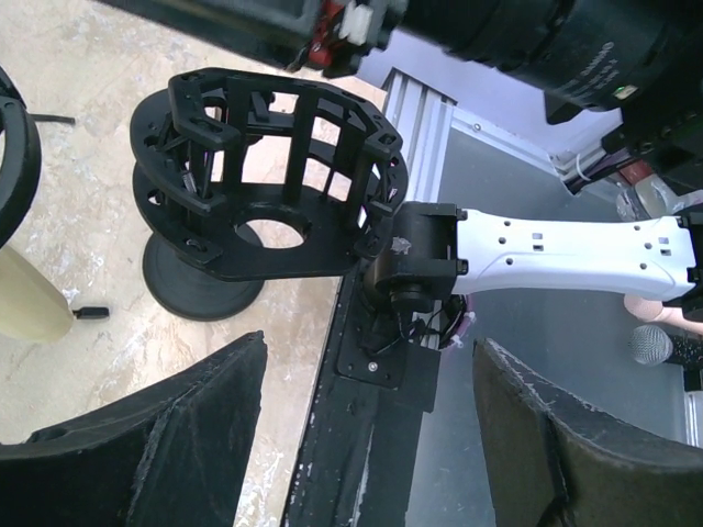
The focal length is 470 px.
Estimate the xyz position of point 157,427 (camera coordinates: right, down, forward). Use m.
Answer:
(-0.032, 0.027, 0.081)

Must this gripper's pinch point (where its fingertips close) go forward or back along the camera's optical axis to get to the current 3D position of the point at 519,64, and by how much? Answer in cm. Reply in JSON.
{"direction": "forward", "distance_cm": 2.0}

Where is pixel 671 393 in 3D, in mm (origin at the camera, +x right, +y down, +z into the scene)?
(439, 179, 602)

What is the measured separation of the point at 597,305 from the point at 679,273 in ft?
0.862

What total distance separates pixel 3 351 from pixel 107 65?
0.291 metres

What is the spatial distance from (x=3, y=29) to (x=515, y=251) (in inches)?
20.40

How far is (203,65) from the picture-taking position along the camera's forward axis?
541 mm

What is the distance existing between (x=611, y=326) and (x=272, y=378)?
450 millimetres

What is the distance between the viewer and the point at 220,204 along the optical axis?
154 millimetres

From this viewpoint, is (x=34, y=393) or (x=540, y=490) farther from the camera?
(x=34, y=393)

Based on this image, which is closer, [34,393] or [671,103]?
[671,103]

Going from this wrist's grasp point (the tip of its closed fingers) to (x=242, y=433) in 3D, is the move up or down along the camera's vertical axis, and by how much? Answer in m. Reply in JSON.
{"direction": "down", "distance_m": 0.018}

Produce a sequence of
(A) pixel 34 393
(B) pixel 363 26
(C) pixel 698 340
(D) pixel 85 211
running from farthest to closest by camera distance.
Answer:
(C) pixel 698 340 → (D) pixel 85 211 → (A) pixel 34 393 → (B) pixel 363 26

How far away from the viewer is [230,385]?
113 millimetres

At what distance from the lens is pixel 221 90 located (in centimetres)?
18.5

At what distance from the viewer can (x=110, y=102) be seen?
0.488m

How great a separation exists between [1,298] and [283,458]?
29.0 cm

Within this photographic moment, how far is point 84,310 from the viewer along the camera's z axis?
0.403 m

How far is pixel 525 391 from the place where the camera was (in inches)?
3.69

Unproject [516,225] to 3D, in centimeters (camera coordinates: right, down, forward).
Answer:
(13.7, -3.1, 38.0)

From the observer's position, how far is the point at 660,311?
1.906 feet

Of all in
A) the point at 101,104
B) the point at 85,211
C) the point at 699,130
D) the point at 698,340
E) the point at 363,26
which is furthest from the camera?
the point at 698,340

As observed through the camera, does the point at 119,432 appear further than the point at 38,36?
No

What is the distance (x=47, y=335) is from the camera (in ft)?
0.842

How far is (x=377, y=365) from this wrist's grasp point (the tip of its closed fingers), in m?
0.335

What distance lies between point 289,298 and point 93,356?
173 mm

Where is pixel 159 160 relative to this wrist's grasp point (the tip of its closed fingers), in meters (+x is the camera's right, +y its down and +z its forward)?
(-0.066, -0.058, 0.007)
